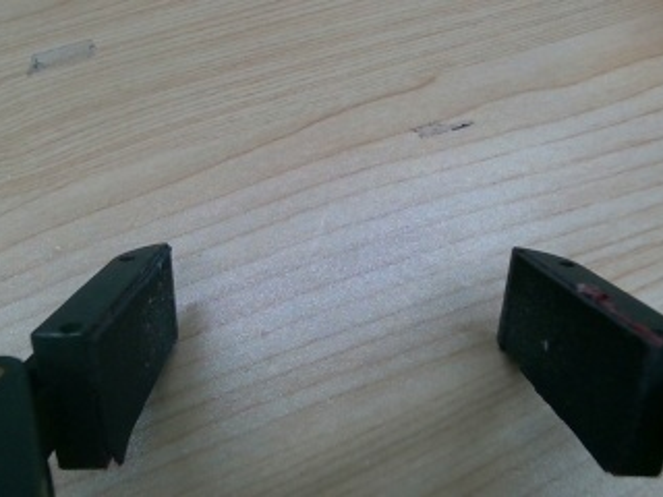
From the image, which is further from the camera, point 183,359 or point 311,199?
point 311,199

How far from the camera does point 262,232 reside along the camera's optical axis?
4.69 inches

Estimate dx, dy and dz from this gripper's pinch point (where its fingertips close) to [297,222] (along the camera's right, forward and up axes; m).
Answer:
(-0.009, 0.007, 0.015)

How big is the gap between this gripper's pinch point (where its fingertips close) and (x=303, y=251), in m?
0.011

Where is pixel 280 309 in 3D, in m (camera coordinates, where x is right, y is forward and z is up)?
(-0.013, 0.110, -0.015)

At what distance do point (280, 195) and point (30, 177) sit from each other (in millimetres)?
72

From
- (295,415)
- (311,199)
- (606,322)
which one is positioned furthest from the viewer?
(311,199)

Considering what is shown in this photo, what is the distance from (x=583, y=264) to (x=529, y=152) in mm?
37

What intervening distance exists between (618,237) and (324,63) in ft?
0.333

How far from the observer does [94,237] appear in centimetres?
11.5

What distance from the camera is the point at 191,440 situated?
9.5 cm

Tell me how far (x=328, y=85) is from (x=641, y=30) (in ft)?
0.380

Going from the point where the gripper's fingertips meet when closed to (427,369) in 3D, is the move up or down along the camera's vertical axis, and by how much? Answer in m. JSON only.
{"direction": "down", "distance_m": 0.021}

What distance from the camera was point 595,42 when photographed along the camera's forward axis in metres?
0.164

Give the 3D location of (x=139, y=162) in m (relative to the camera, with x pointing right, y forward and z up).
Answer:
(-0.056, 0.126, 0.025)

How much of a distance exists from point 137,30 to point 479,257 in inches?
5.37

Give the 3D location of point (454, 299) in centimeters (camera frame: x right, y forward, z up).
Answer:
(3.0, 11.5, -1.3)

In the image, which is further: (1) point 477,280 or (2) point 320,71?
(2) point 320,71

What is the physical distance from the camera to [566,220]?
12.8 cm

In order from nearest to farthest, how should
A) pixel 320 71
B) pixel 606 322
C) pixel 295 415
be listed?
pixel 606 322
pixel 295 415
pixel 320 71

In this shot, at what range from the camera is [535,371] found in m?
0.086

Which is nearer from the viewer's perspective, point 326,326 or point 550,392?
point 550,392

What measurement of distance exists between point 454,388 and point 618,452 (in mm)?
39

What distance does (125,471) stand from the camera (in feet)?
0.300

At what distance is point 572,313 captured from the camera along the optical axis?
76mm

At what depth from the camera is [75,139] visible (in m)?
0.128

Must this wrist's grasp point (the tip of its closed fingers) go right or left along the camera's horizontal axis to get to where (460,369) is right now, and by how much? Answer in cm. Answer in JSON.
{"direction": "right", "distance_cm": 3.0}
